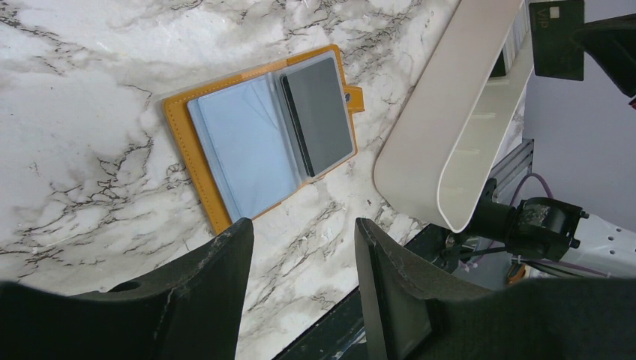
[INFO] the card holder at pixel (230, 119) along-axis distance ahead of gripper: 3.6 in
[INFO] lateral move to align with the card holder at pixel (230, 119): 2.1 in to the left
